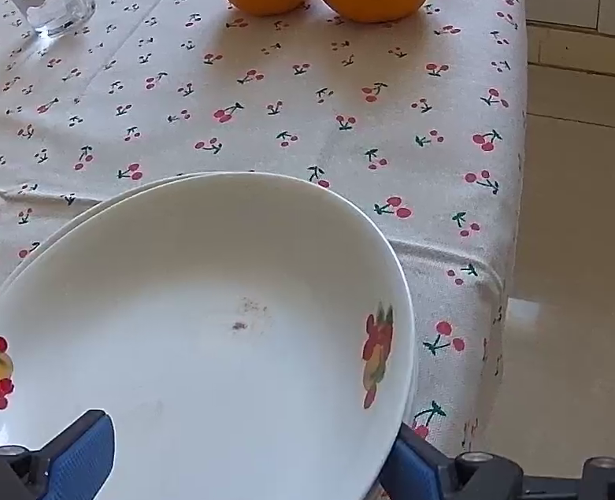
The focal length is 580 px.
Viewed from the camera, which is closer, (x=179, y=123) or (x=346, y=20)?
(x=179, y=123)

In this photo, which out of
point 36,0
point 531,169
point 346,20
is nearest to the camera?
point 346,20

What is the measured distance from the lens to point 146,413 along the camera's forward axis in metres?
0.185

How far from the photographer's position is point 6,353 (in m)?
0.200

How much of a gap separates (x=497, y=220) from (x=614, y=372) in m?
0.622

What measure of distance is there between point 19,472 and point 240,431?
0.094m

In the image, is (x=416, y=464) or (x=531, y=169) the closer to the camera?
(x=416, y=464)

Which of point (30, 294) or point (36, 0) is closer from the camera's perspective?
point (30, 294)

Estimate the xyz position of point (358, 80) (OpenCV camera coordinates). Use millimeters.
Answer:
(32, -101, 340)

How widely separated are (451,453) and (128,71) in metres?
0.335

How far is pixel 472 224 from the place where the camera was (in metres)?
0.262

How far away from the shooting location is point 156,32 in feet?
1.396

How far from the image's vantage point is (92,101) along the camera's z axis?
382mm

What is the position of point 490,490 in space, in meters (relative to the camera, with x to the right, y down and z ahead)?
(0.029, 0.037, 0.083)

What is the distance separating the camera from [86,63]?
419mm

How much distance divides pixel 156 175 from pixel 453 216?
6.44 inches

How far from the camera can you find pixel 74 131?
36.3cm

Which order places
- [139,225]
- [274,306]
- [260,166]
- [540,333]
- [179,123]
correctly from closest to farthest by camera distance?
1. [274,306]
2. [139,225]
3. [260,166]
4. [179,123]
5. [540,333]

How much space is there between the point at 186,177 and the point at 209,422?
94mm

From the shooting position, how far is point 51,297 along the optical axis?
21.4 centimetres

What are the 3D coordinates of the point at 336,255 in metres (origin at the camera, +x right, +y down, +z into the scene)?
(0.009, 0.002, 0.191)

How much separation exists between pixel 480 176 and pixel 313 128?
9.6cm

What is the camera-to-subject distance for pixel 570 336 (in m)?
0.793
